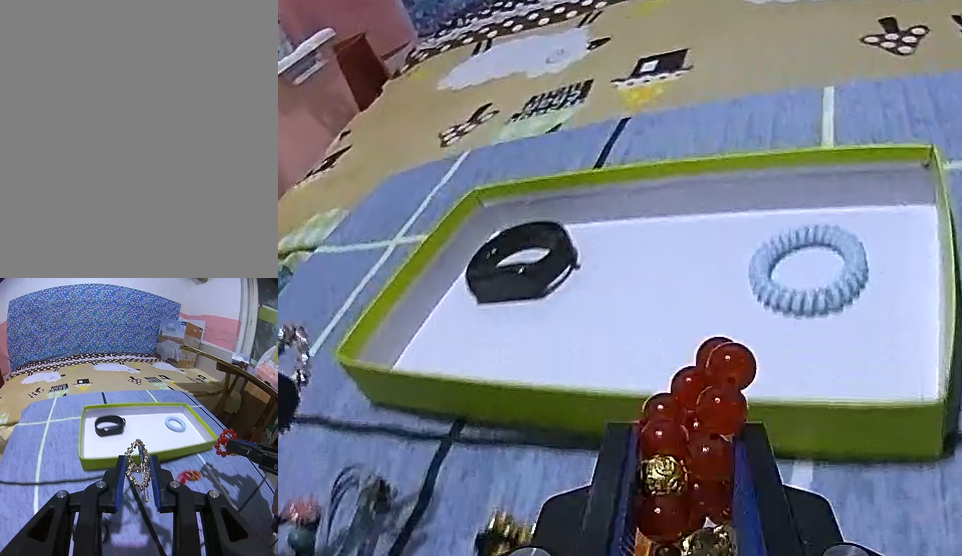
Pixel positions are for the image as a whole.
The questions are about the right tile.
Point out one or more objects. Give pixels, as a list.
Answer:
- band (524,265)
- red bead bracelet (699,418)

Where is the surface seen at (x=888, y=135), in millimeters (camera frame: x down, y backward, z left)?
(-85, -331, -155)

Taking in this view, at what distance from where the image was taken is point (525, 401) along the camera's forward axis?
0.235 m

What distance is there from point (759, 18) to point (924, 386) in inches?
28.70

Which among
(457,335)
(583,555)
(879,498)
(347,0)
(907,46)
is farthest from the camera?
(347,0)

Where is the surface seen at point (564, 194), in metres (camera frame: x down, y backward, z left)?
(-0.049, -0.365, 0.033)

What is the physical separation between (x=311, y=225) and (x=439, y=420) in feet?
1.822

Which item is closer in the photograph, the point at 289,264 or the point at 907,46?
the point at 907,46

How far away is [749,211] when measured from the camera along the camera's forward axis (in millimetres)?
319

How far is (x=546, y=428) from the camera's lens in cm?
24.4

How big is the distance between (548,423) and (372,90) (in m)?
1.400

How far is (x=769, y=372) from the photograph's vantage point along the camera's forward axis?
0.767 feet

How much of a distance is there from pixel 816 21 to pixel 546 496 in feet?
2.319

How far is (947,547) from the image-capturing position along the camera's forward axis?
15.4 cm

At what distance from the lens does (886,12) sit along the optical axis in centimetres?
68.7

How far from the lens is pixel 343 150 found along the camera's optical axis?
3.144 feet

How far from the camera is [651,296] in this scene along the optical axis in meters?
0.294

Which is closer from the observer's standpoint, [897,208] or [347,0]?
[897,208]
